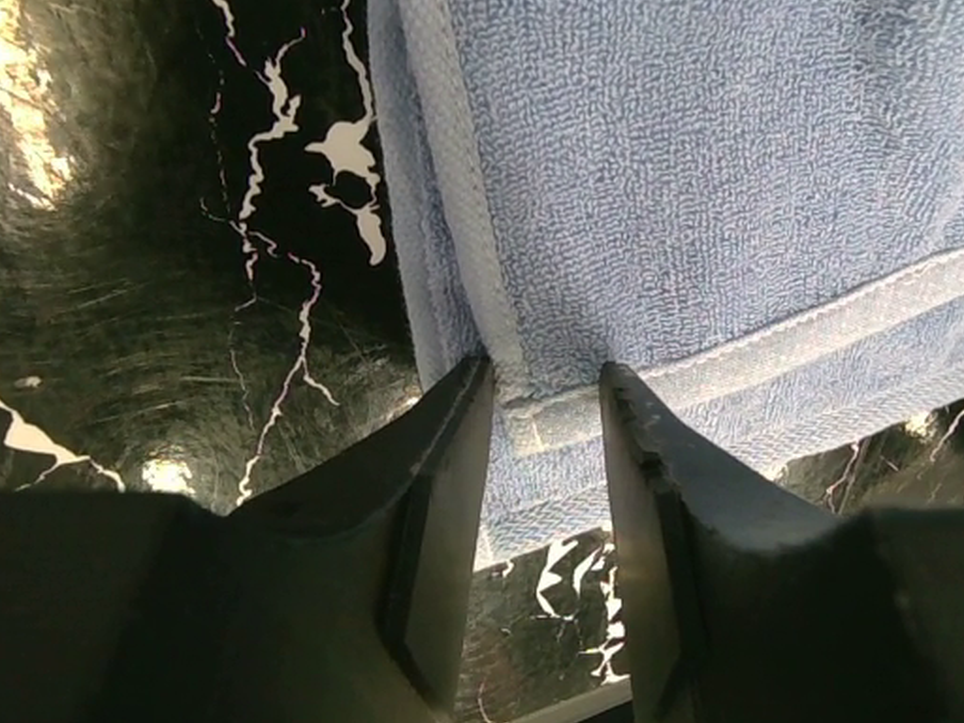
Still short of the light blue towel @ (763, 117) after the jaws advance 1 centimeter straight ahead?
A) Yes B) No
A
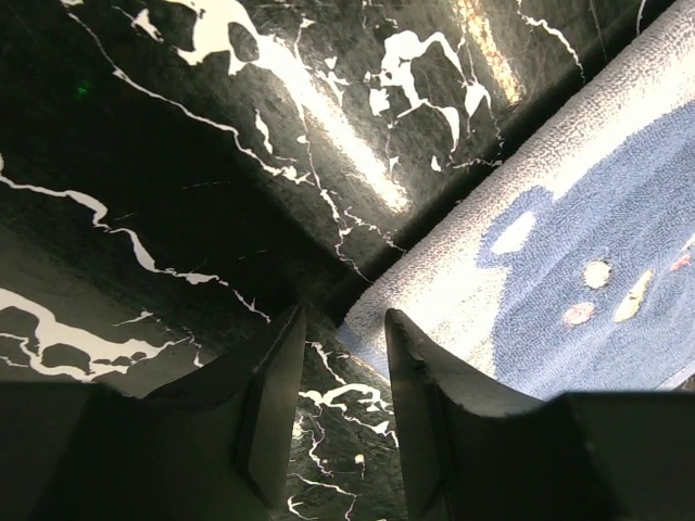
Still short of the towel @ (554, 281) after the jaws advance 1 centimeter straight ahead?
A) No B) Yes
B
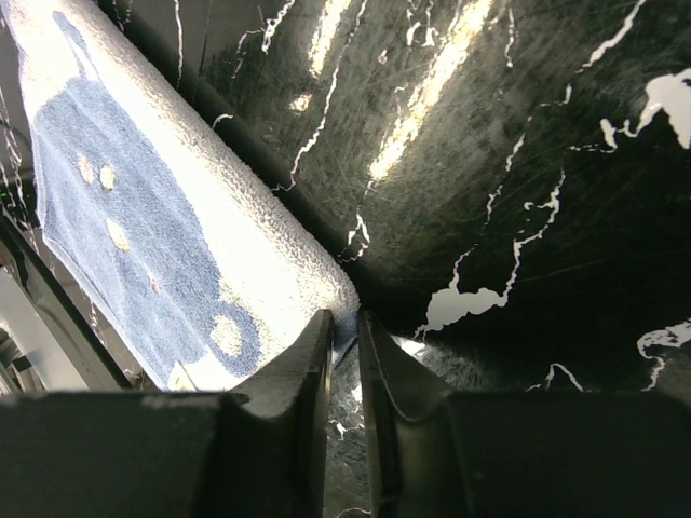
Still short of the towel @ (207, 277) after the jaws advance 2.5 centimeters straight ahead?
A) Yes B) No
A
